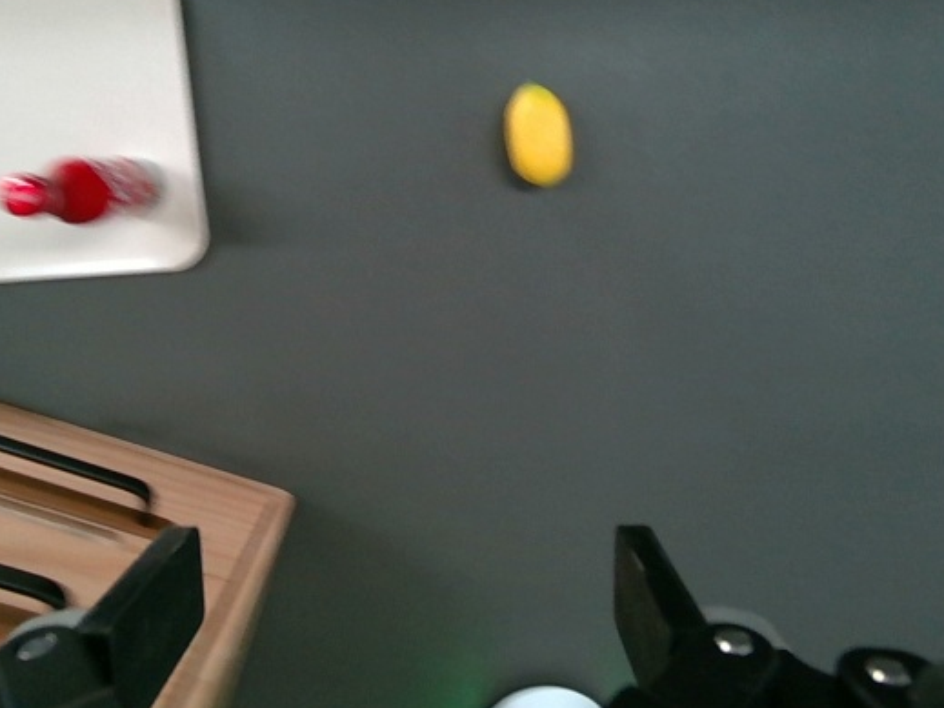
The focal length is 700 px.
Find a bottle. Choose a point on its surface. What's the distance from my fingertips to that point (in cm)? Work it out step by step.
Where the fingertips would meet: pixel (400, 538), depth ≈ 15.5 cm
Bottle: pixel (82, 188), depth ≈ 47.8 cm
Ahead = object depth − fingertip depth = 47.8 − 15.5 = 32.3 cm
Right of the fingertips ≈ -23.9 cm
Down from the fingertips ≈ -12.8 cm
Total distance = √(ahead² + right² + down²) = √(32.3² + (-23.9)² + (-12.8)²) = 42.2 cm
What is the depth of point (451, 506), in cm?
68.2
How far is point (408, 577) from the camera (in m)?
0.694
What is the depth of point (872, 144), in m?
0.636
